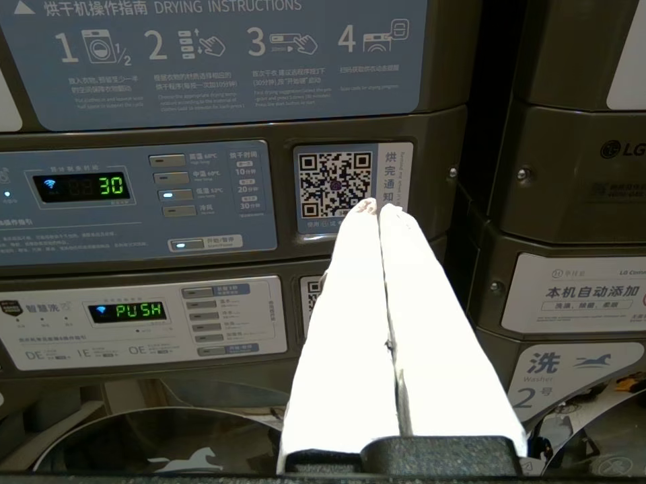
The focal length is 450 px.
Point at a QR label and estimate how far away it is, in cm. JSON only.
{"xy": [335, 177], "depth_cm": 38.0}
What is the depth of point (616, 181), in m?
0.395
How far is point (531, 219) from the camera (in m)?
0.429
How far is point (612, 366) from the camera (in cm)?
53.6
